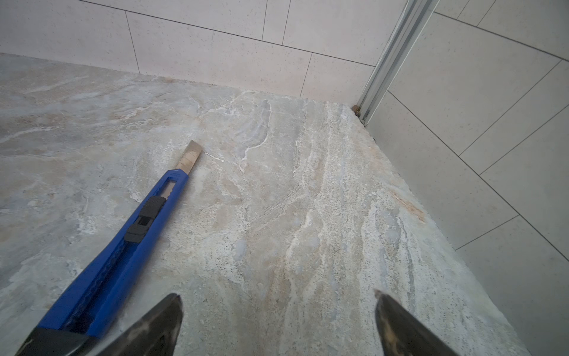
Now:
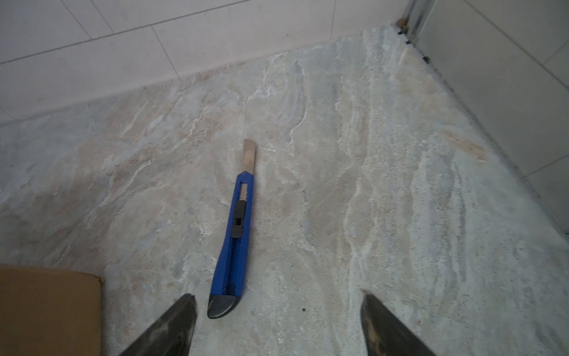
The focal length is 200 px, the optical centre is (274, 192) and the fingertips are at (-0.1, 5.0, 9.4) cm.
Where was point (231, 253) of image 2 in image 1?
[113, 264]
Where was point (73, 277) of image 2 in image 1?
out of view
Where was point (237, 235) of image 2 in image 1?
[135, 238]
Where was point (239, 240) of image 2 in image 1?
[135, 246]
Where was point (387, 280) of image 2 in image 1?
[331, 339]
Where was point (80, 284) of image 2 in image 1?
out of view
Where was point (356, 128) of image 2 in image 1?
[312, 165]
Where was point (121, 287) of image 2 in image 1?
out of view
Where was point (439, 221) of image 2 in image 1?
[389, 272]
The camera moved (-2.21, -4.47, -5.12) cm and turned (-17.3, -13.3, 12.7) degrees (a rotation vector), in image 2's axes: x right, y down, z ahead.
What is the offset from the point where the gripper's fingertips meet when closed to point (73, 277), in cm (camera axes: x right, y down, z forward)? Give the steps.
Same point in image 1: out of view, so can't triangulate
Depth by eye: about 19.8 cm
Right of the camera: about -20.0 cm
Down from the camera: about 7.8 cm
From the fingertips = (right, down, depth) - fingertips = (-20.0, 7.8, 19.8) - (-0.1, 5.0, 9.4) = (-19.9, 2.8, 10.4) cm
Between the fingers? no
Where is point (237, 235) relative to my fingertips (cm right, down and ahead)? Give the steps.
Same point in image 1: (135, 238)
Lens distortion: small
With the camera's turn undone = (135, 238) rotated by (17.3, 13.3, -12.7) degrees = (204, 196)
Disparity in y = 196 - 235 = -39 px
Pixels from centre = 196 - 192 = 4 px
Depth = (focal length * move down - pixels from centre * move ahead) / disparity = (200 * (-4.47) - 4 * (-5.12)) / (-39) = (-894 - (-20.48)) / (-39) = -873.52 / (-39) = 22.4 cm
Right of the camera: about -4.1 cm
Down from the camera: about 4.5 cm
From the fingertips = (right, down, depth) - fingertips = (-4.1, 4.5, 22.4) - (-0.1, 5.0, 9.4) = (-4.0, -0.5, 13.0) cm
Between the fingers? no
